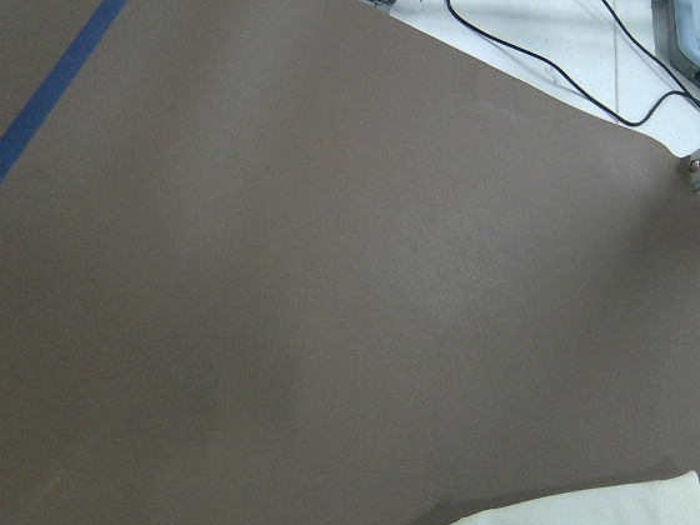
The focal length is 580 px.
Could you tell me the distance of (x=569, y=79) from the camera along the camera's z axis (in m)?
0.583

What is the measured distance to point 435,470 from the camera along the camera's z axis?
249mm

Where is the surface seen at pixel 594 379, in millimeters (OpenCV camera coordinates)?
(126, 60, 299)

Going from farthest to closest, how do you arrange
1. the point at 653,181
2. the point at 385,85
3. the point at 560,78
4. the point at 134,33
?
the point at 560,78 → the point at 653,181 → the point at 385,85 → the point at 134,33

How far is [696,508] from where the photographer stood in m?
0.286

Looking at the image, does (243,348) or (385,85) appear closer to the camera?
(243,348)

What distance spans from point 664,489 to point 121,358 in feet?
0.851

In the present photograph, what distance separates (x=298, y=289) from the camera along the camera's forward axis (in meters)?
0.262

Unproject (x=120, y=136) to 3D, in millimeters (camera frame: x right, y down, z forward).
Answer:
(-103, -57, 263)

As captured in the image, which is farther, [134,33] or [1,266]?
[134,33]

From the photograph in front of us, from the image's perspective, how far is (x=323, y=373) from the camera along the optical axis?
0.819 feet

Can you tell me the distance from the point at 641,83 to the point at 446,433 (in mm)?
537

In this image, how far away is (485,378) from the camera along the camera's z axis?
0.277 m

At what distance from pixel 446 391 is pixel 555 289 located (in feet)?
0.312

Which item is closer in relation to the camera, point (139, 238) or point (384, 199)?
point (139, 238)

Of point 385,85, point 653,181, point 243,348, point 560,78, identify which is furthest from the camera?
point 560,78

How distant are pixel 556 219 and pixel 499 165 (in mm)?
46

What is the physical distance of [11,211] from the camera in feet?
0.765

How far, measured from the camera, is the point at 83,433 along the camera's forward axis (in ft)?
0.687

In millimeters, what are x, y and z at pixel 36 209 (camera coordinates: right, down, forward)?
(-127, -22, 237)

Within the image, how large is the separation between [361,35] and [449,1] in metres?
0.267

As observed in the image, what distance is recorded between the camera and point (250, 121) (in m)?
0.292

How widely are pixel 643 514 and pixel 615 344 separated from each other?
0.085 m
